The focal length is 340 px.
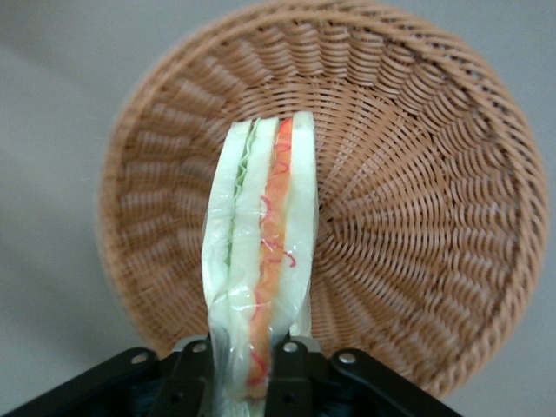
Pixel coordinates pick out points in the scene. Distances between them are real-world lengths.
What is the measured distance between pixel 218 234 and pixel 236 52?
0.128m

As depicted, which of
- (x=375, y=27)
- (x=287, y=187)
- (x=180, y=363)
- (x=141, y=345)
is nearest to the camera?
(x=180, y=363)

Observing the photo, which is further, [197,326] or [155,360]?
[197,326]

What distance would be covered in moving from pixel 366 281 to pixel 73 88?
0.286 meters

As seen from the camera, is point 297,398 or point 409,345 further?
point 409,345

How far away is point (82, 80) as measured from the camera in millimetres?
273

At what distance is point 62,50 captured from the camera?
0.270 m

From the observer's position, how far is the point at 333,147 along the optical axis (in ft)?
0.813

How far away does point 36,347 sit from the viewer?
34.0 cm

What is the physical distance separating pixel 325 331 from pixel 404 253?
0.093 m

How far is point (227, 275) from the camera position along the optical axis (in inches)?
5.40

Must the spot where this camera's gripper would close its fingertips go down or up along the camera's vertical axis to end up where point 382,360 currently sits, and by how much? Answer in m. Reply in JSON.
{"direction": "down", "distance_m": 0.062}

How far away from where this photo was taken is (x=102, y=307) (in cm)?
32.0

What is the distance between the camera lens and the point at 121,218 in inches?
9.62

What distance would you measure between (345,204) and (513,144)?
0.111 metres

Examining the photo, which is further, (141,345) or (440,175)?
(141,345)

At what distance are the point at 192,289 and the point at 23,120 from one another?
205 millimetres

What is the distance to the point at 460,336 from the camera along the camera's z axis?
0.231m

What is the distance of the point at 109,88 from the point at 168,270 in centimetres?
15.6

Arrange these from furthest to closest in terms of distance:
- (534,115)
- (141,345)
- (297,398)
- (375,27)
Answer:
1. (141,345)
2. (534,115)
3. (375,27)
4. (297,398)

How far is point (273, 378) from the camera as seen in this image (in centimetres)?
9.4

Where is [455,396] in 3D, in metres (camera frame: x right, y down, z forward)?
(0.154, 0.162, 0.295)

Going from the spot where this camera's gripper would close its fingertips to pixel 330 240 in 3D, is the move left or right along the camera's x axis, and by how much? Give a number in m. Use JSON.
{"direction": "right", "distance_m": 0.051}

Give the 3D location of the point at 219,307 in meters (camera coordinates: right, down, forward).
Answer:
(-0.024, 0.037, 0.132)

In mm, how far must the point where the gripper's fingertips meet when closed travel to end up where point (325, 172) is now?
130

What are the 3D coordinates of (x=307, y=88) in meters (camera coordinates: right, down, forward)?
(0.019, -0.089, 0.241)

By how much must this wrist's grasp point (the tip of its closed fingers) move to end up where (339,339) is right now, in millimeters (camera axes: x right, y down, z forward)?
(61, 52, 115)
